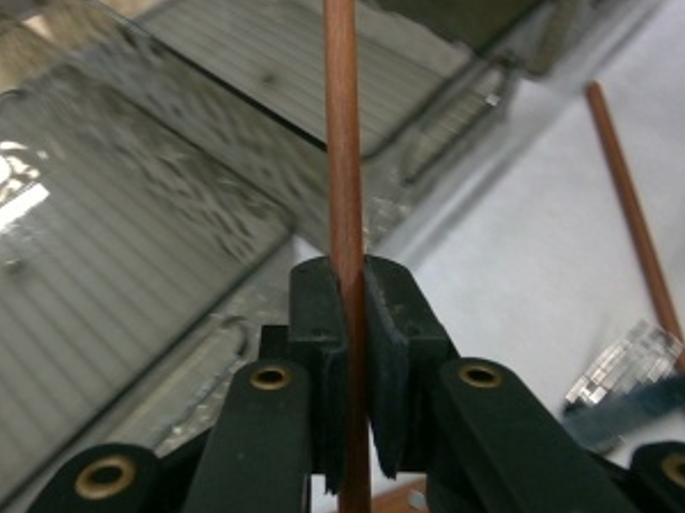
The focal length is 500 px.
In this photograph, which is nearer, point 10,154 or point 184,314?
point 184,314

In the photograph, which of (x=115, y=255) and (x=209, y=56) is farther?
(x=209, y=56)

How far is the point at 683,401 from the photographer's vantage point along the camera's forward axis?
7.97 inches

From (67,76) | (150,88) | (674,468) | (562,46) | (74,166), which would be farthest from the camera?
(562,46)

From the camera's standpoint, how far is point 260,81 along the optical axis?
1.022 feet

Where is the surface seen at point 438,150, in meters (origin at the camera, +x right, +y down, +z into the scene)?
(0.045, -0.050, 0.239)

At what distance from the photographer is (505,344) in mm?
223

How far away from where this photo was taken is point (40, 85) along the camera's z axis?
26.7 cm

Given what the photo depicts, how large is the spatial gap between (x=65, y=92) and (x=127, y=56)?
0.122 feet

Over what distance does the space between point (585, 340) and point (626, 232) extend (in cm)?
6.8

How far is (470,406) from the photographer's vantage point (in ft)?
0.208

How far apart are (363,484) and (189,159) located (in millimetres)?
158

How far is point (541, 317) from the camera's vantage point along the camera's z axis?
23.1 centimetres

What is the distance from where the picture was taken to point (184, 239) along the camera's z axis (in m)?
0.246

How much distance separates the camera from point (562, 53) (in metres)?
0.317

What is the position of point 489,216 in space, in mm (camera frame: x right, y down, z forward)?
(74, -20, 261)

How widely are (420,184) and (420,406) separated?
17.7 cm

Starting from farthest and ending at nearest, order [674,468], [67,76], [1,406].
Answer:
[67,76] > [1,406] > [674,468]

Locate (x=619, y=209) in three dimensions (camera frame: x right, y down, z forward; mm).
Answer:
(141, -24, 266)

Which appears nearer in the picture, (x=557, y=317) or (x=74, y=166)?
(x=557, y=317)

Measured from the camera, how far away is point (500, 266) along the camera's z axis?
245 mm

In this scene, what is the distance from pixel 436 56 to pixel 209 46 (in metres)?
0.149

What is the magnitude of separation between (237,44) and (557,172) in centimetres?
21.8
